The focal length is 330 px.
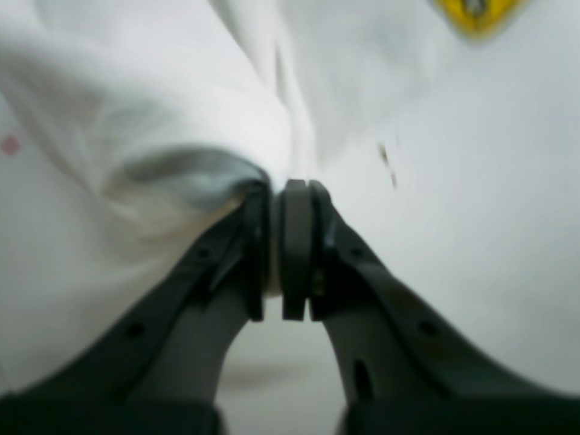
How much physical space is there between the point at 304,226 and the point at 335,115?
0.13m

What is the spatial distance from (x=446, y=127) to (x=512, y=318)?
10.9 cm

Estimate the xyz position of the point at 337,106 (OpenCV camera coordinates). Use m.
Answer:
(0.030, -0.069, 0.207)

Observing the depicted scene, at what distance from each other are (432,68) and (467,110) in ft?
0.10

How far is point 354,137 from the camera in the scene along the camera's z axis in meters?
0.21

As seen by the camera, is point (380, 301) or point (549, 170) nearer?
point (380, 301)

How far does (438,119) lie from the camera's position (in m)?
0.18

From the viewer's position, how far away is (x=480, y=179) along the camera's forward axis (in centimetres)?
17.7

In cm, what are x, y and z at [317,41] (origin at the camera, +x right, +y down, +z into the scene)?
(1.7, -10.8, 20.3)

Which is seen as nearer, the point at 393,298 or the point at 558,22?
the point at 393,298

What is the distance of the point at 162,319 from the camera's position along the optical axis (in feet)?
0.21

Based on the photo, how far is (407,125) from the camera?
0.19 meters

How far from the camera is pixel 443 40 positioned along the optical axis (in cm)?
17.7

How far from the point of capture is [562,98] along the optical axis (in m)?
0.16

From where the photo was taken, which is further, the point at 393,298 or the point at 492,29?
the point at 492,29

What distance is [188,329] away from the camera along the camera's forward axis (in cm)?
6.8

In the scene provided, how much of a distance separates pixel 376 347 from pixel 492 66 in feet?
0.55

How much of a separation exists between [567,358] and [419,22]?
0.635 feet

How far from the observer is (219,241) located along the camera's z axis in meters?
0.09

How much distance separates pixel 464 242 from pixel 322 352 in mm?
120

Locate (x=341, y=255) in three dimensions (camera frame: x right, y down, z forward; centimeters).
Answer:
(1.3, 1.0, 8.4)
